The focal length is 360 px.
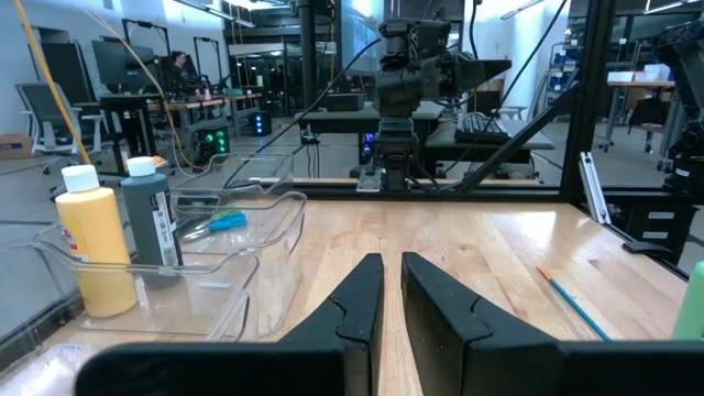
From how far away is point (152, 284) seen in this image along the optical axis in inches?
17.87

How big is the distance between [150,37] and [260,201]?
5.088 m

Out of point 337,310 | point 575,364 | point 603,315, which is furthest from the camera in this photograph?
point 603,315

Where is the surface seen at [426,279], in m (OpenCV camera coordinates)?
(0.017, 0.018, 0.084)

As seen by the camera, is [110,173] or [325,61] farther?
[110,173]

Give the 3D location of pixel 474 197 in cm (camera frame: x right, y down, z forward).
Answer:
(25.4, -0.9, 75.5)

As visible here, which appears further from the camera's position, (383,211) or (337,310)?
(383,211)

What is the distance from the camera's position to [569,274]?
1.539ft

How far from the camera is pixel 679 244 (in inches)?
28.79

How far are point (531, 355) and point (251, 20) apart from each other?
18.800ft

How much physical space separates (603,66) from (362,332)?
795 mm

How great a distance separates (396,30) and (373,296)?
0.597 meters

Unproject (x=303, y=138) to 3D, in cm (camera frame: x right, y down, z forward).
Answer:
(-18.6, -22.8, 127.6)

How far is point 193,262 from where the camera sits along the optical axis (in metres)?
0.518

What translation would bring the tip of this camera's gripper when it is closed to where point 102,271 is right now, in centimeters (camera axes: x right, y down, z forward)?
(-27.0, 5.3, 25.5)

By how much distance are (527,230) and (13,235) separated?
3.477 metres

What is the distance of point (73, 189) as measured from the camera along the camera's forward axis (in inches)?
14.00

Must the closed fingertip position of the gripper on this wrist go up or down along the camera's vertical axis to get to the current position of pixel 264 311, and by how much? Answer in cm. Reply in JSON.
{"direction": "down", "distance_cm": 10.2}

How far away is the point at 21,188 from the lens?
399.4 centimetres

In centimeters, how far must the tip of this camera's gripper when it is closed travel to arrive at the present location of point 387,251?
44.3

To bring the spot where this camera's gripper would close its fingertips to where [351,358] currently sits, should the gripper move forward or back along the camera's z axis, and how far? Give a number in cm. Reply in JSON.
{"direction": "back", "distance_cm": 7.0}

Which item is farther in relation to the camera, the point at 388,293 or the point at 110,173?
the point at 110,173

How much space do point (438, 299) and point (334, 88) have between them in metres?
1.203

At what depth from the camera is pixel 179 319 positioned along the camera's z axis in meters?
0.395

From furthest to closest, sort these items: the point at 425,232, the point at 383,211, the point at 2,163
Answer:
the point at 2,163, the point at 383,211, the point at 425,232

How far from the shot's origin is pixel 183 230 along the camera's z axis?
0.610m

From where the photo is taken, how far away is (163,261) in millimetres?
442
